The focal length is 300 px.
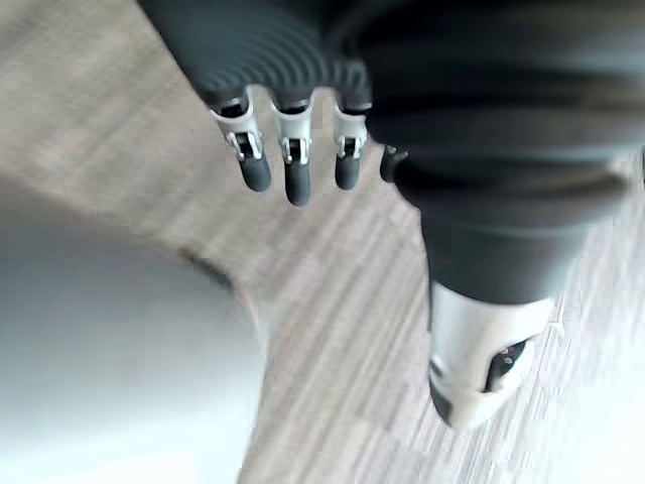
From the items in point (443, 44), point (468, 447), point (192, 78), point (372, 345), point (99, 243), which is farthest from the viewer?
point (468, 447)

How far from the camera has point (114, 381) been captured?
0.09m

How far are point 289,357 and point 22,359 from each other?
0.63m

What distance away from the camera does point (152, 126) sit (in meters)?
0.53

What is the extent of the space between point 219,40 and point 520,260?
0.08 meters

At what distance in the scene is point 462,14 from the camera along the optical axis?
0.162 feet

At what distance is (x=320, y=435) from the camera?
0.72 metres

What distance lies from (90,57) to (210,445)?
636 millimetres

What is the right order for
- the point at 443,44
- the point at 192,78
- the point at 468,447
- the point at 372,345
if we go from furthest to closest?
the point at 468,447
the point at 372,345
the point at 192,78
the point at 443,44

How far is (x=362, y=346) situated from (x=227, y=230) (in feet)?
1.47

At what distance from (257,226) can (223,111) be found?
530 millimetres

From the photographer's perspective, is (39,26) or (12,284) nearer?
(12,284)

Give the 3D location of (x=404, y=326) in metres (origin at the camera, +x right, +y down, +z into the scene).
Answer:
(0.206, 0.216, 0.869)

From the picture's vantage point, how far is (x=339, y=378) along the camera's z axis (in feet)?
2.46

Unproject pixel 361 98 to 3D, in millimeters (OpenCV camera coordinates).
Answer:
(11, -57, 114)

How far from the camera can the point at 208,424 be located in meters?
0.11

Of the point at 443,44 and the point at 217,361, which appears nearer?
the point at 443,44

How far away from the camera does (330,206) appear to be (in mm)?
736

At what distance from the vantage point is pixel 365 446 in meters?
0.79

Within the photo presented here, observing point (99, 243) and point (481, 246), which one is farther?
point (99, 243)

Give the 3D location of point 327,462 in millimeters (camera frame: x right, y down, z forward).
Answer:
(-13, 506, 729)

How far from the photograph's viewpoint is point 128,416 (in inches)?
3.63

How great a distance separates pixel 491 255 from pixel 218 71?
8.1 centimetres
